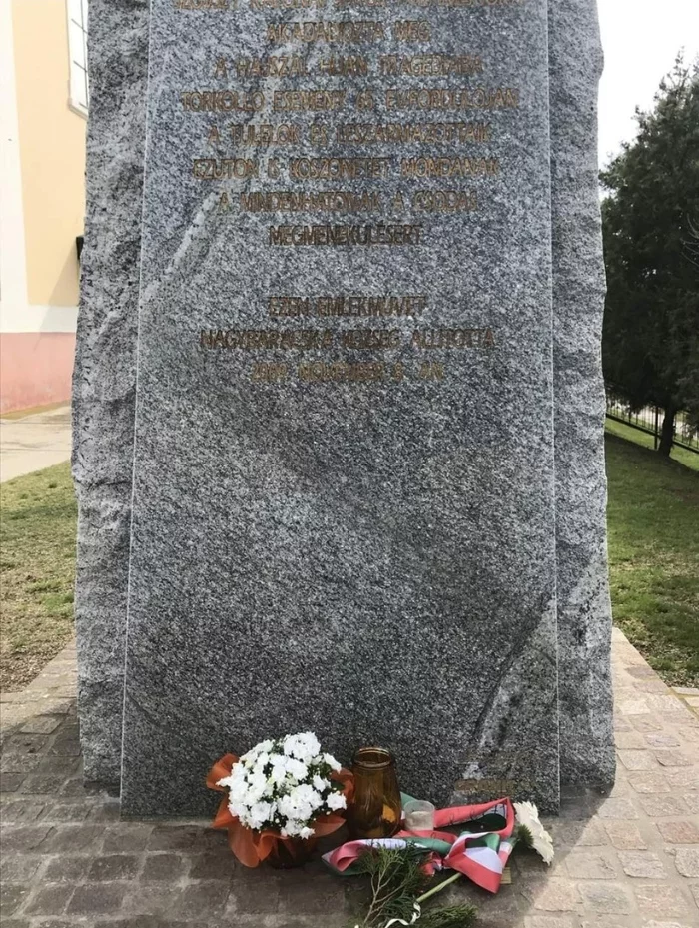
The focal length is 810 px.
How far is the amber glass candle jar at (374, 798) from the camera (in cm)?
255.7
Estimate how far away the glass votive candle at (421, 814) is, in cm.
266.6
